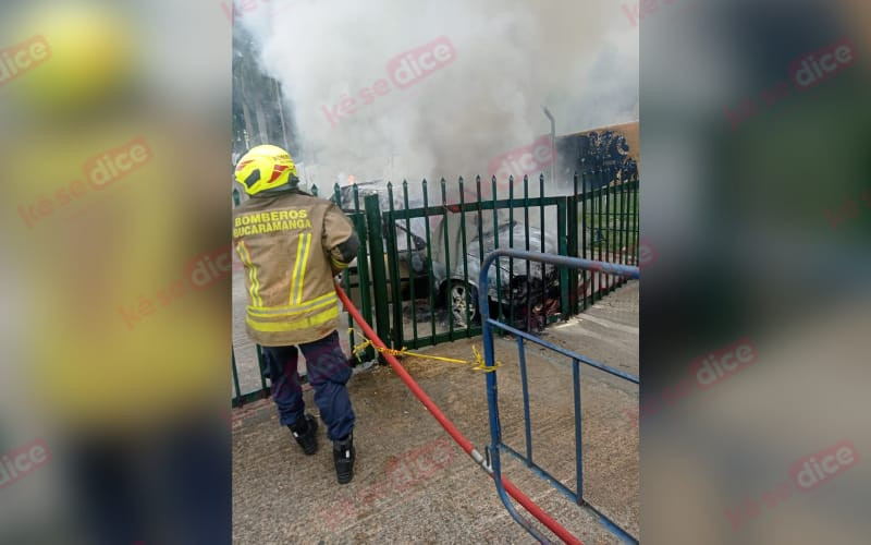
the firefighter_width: 2 ft.
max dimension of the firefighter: 6 ft.
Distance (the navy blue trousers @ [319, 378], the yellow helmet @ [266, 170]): 4 ft.
